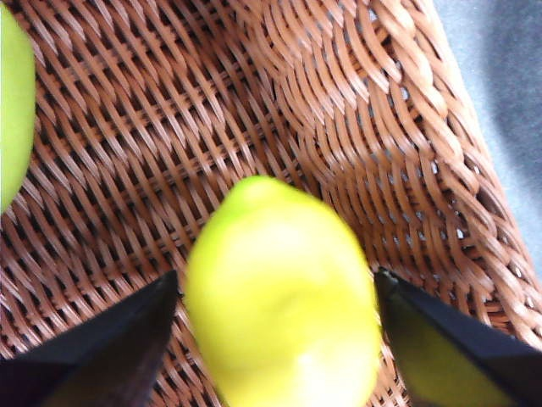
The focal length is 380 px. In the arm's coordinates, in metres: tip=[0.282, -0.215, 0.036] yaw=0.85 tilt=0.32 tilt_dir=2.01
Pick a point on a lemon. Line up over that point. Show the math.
Lemon: at (283, 296)
Where the gripper would land: (277, 282)
Error right in the image ≈ -0.002 m
Error up in the image ≈ 0.006 m (measured in the arm's xy plane; from this camera angle, the point appears below the landing spot)
Image right, in the arm's axes = (cos(yaw), sin(yaw)) = (cos(0.85), sin(0.85)) = (0.660, 0.751)
Image up, in the arm's axes = (-sin(yaw), cos(yaw)) = (-0.751, 0.660)
Move = error right × image right + error up × image up = -0.002 × (0.660, 0.751) + 0.006 × (-0.751, 0.660) = (-0.006, 0.002) m
New position = tip + move = (0.282, -0.215) + (-0.006, 0.002) = (0.276, -0.213) m
Distance to move = √((-0.006)² + 0.002²) = 0.006 m
Lined up before the move (within 0.02 m)? 0.006 < 0.02, so yes
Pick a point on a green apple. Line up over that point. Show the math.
Green apple: at (13, 110)
Where the gripper would land: (277, 282)
Error right in the image ≈ -0.067 m
Error up in the image ≈ 0.053 m
Image right, in the arm's axes = (cos(yaw), sin(yaw)) = (cos(0.85), sin(0.85)) = (0.660, 0.751)
Image up, in the arm's axes = (-sin(yaw), cos(yaw)) = (-0.751, 0.660)
Move = error right × image right + error up × image up = -0.067 × (0.660, 0.751) + 0.053 × (-0.751, 0.660) = (-0.084, -0.015) m
New position = tip + move = (0.282, -0.215) + (-0.084, -0.015) = (0.198, -0.230) m
Distance to move = √((-0.084)² + (-0.015)²) = 0.085 m
Lined up before the move (within 0.02 m)? 0.085 ≥ 0.02, so no
